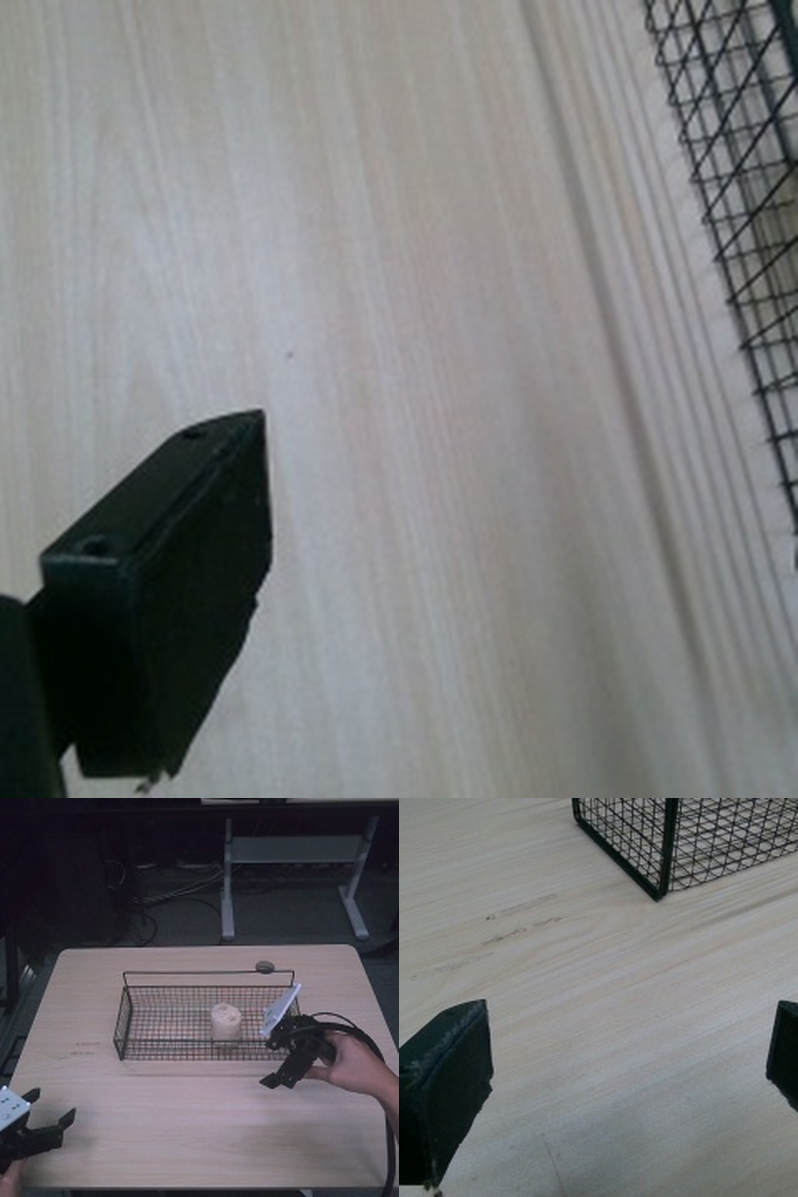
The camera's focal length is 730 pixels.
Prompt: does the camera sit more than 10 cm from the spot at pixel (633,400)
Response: Yes

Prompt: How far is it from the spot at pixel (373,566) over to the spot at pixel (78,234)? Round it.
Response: 14 cm

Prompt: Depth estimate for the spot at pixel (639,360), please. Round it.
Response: 20 cm

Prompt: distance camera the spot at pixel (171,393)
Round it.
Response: 22 cm

